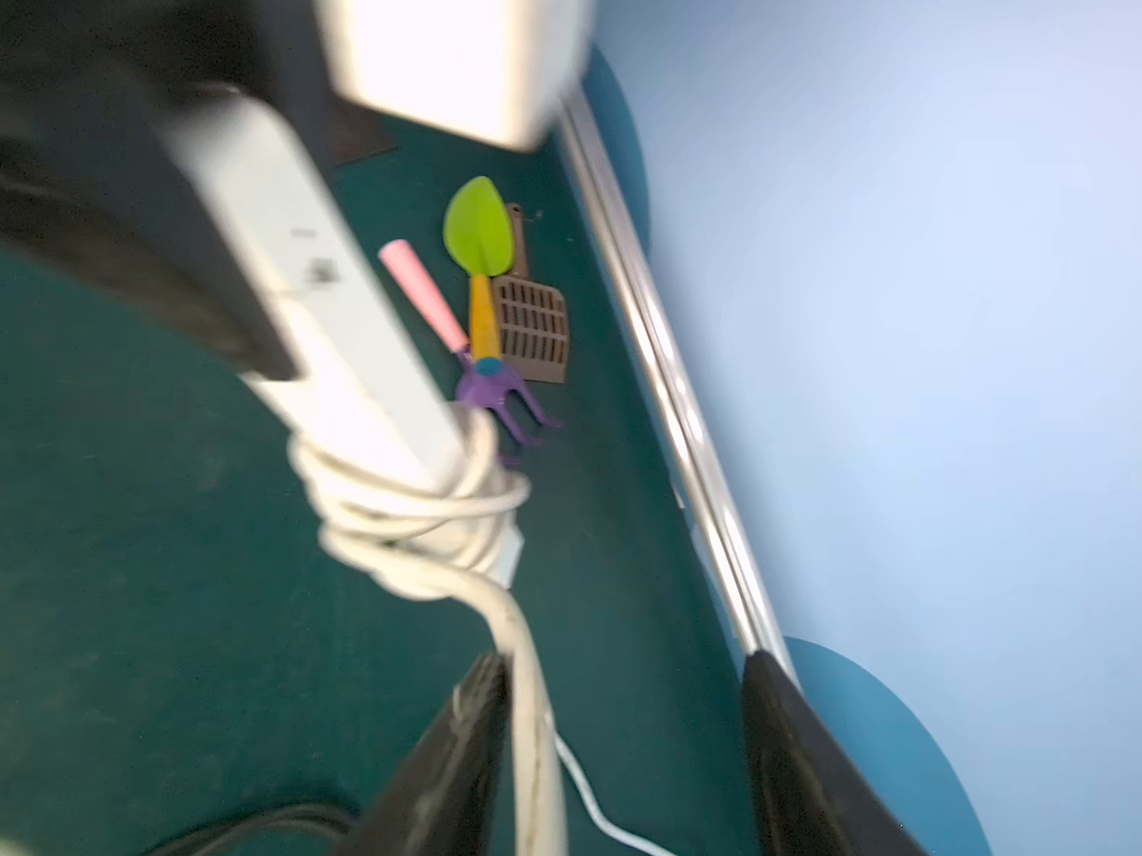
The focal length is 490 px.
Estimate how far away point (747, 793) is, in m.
0.506
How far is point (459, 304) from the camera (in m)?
0.478
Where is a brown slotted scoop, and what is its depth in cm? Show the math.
Position in the image: (531, 311)
Endpoints: (513, 203), (542, 381)
Apparent size = √((542 − 513)² + (381 − 203)²) = 180 px
Actual size ≈ 20.1 cm
Distance = focal length × actual size ÷ apparent size = 490 × 20.1 ÷ 180 = 54.7 cm
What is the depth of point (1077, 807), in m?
0.350
